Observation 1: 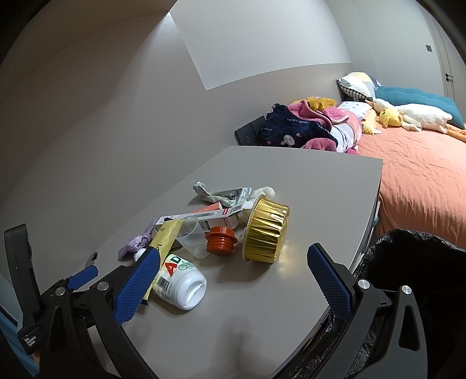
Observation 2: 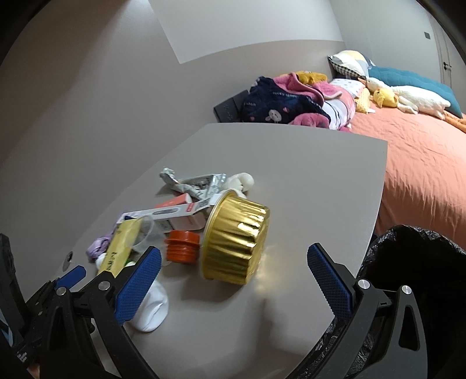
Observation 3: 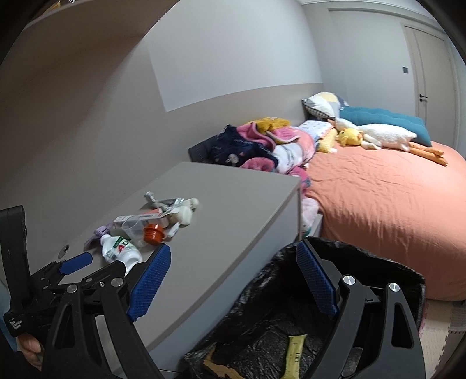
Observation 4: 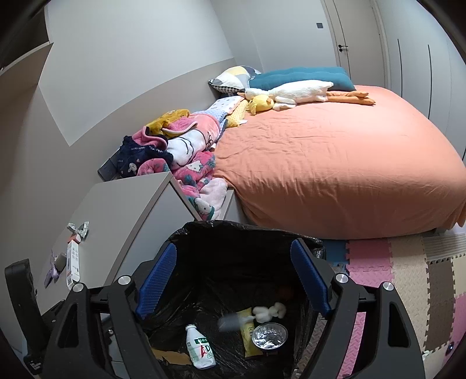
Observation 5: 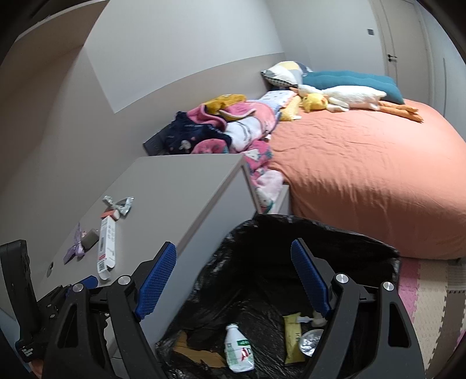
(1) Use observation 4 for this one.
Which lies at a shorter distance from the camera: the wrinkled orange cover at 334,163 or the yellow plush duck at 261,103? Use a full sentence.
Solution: Between the yellow plush duck at 261,103 and the wrinkled orange cover at 334,163, the nearer to the camera turns out to be the wrinkled orange cover.
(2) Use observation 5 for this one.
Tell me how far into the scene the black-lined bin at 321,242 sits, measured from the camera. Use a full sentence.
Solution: Seen from the camera, the black-lined bin at 321,242 lies at a depth of 12.2 in.
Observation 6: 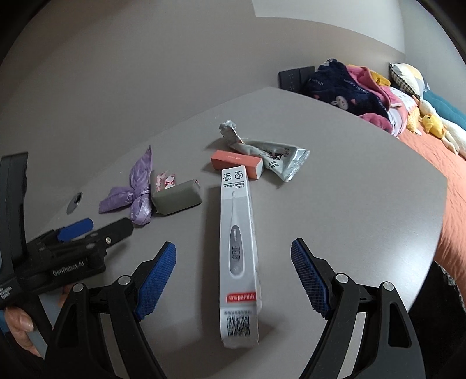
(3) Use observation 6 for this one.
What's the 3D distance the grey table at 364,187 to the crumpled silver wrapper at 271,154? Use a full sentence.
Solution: The distance from the grey table at 364,187 to the crumpled silver wrapper at 271,154 is 4.9 in.
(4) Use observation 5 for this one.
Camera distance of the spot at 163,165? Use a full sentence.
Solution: Along the camera's viewing axis, the spot at 163,165 is 19.8 in out.
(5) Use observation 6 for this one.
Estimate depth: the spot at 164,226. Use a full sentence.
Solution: The spot at 164,226 appears at a camera distance of 7.8 in.
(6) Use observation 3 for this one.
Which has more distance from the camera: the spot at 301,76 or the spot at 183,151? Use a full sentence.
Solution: Of the spot at 183,151 and the spot at 301,76, the one sitting further away is the spot at 301,76.
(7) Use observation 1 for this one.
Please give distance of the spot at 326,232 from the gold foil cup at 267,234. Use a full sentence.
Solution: The vector from the spot at 326,232 to the gold foil cup at 267,234 has a length of 3.9 in.
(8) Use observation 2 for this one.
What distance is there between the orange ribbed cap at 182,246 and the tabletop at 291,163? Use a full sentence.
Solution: In the real scene, the orange ribbed cap at 182,246 and the tabletop at 291,163 are separated by 7.4 in, point to point.
